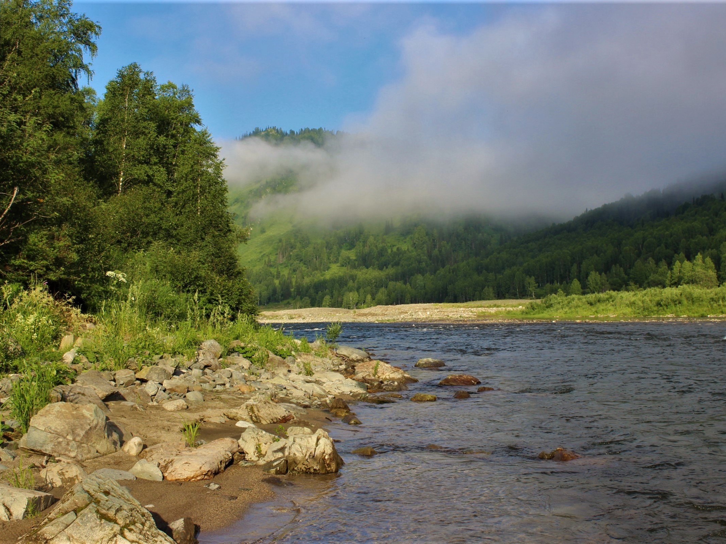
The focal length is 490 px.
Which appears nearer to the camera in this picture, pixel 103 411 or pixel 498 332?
pixel 103 411

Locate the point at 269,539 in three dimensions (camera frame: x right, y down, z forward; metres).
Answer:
(-1.29, 3.72, 6.77)

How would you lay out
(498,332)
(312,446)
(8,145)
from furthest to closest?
(498,332) → (8,145) → (312,446)

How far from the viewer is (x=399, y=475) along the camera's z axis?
32.1ft

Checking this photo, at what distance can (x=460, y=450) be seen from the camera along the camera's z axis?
38.4 ft

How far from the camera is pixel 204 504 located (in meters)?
7.67

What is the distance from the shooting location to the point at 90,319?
1782 centimetres

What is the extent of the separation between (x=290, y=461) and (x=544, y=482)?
16.5 ft

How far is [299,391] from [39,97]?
2707 centimetres

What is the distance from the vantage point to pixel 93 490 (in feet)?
19.5

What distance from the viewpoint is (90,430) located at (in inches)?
347

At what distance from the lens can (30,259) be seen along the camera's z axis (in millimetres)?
16772

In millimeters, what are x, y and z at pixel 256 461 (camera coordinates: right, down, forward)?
(-2158, 3878, 9965)

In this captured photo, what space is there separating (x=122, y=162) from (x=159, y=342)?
24.9 m

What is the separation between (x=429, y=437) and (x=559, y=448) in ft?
10.8

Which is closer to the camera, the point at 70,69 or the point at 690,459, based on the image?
the point at 690,459

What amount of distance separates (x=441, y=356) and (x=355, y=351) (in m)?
8.37

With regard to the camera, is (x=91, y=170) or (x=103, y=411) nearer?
(x=103, y=411)

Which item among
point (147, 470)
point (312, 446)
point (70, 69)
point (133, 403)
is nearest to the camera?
point (147, 470)

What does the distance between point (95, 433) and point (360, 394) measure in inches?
458

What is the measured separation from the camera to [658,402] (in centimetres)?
1680

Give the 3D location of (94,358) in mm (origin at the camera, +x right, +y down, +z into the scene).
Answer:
(-7403, 2390, 13588)

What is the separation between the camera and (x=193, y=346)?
60.0 ft
